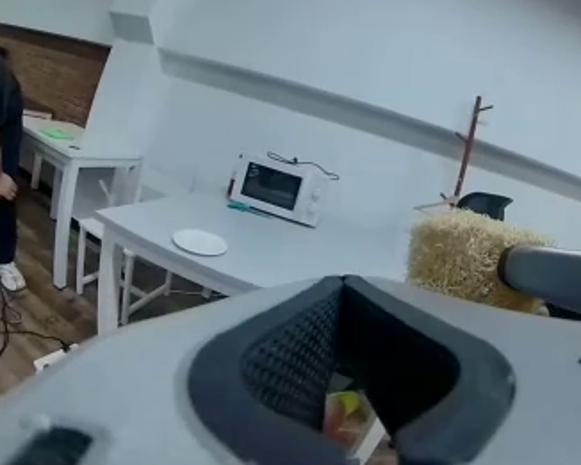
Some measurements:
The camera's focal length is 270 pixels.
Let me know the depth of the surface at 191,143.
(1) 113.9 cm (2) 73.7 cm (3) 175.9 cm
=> 3
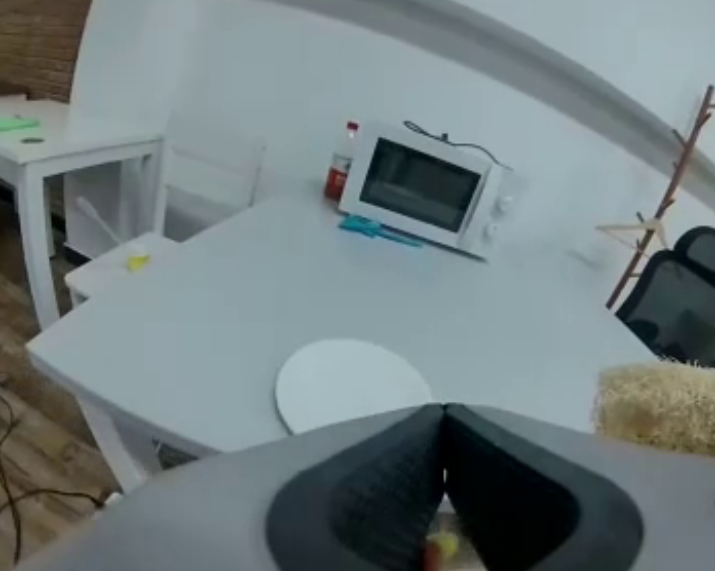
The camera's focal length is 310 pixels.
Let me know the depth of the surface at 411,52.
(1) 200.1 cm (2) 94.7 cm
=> 2
